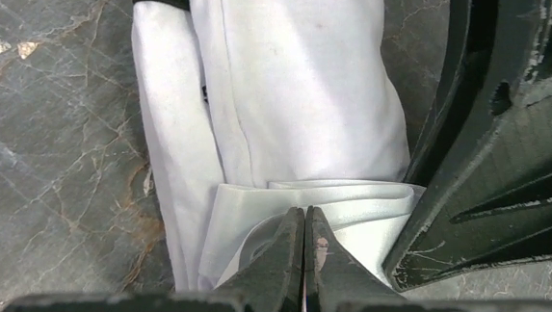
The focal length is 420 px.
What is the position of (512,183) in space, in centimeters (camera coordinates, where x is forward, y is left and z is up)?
(12.5, -7.5, -0.9)

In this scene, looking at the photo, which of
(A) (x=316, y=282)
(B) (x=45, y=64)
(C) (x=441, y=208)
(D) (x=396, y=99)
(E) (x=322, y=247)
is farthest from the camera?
(D) (x=396, y=99)

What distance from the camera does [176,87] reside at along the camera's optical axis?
0.141 metres

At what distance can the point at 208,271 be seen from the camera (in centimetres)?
13.3

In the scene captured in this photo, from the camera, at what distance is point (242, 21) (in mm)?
145

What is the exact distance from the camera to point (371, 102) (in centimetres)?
15.8

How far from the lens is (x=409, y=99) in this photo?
7.56 inches

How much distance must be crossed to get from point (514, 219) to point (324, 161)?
6.7 cm

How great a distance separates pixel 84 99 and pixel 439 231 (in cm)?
12.9

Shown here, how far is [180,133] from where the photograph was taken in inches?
5.50

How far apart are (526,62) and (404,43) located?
0.340 feet

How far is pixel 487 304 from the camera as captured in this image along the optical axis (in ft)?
0.104

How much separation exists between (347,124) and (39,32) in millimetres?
111

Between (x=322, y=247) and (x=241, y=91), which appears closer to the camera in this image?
(x=322, y=247)

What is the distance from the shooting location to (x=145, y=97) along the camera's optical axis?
0.453ft

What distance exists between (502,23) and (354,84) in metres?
0.060

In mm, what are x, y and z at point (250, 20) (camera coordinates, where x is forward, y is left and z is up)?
(146, 8, 47)

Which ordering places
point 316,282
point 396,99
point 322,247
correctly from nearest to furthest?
point 316,282 < point 322,247 < point 396,99

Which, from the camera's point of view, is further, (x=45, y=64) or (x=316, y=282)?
(x=45, y=64)

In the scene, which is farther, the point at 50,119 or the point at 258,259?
the point at 50,119

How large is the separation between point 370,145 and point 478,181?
4.3 cm

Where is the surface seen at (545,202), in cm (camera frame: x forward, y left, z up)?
(12.2, -8.4, -1.4)

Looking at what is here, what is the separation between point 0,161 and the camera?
0.139 metres
